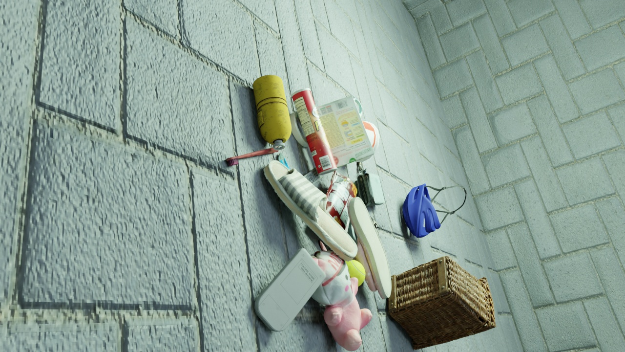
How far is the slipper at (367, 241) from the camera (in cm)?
111.0
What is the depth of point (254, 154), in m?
0.917
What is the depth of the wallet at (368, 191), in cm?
136.7
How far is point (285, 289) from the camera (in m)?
0.802
